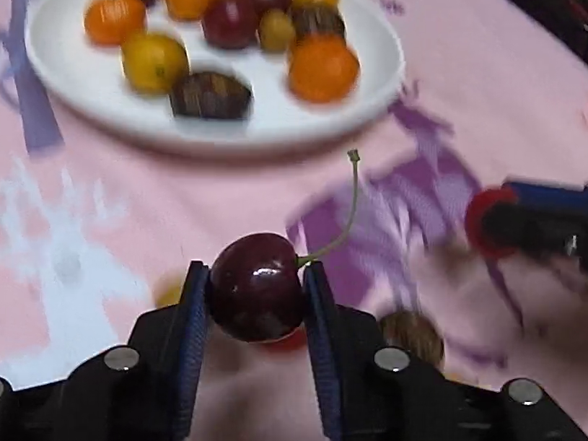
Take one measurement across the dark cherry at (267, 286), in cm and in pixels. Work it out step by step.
Actual size ≈ 2.2 cm
Edges: (212, 291), (299, 284)
Size in the image = √((299 − 212)² + (291 − 284)²) = 87 px
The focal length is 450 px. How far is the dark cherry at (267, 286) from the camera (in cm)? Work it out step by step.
Depth = focal length × actual size / size in the image = 450 × 2.2 / 87 = 11.4 cm
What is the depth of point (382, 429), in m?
0.065
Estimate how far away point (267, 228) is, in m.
0.211
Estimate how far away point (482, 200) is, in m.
0.167
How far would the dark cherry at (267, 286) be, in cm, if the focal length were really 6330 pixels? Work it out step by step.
Depth = focal length × actual size / size in the image = 6330 × 2.2 / 87 = 160.1 cm
